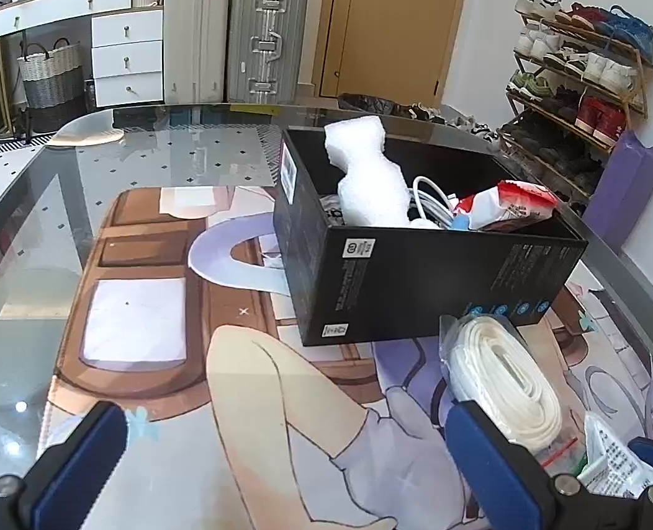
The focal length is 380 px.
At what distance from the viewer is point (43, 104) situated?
4.578 feet

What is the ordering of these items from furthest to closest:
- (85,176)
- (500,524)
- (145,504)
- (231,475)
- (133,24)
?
1. (133,24)
2. (85,176)
3. (231,475)
4. (145,504)
5. (500,524)

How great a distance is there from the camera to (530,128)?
5.212 feet

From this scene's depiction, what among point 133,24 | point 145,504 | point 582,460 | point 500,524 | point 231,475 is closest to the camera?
point 500,524

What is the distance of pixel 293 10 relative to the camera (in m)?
1.481

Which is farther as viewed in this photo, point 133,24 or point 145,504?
point 133,24

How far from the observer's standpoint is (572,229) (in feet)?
0.701

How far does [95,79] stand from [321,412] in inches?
76.59

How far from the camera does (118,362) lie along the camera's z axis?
0.540 ft

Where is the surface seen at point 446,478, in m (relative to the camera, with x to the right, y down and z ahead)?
(0.058, 0.096, 0.149)

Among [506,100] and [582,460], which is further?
[506,100]

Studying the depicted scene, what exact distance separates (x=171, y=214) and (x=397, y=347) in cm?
19.0

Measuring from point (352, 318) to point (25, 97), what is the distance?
227.3cm

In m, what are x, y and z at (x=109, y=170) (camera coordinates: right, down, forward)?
(-0.212, -0.098, 0.327)

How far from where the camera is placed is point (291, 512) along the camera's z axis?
0.418ft

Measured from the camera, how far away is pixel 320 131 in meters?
0.244

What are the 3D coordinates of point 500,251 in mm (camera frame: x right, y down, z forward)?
(92, -8, 186)

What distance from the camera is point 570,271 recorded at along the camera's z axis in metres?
0.216

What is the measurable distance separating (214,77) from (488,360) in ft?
6.015

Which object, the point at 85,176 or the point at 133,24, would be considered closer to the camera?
the point at 85,176

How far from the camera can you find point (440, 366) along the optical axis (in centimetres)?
20.2

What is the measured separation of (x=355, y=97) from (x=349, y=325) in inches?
51.00

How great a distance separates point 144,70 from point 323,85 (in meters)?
1.157
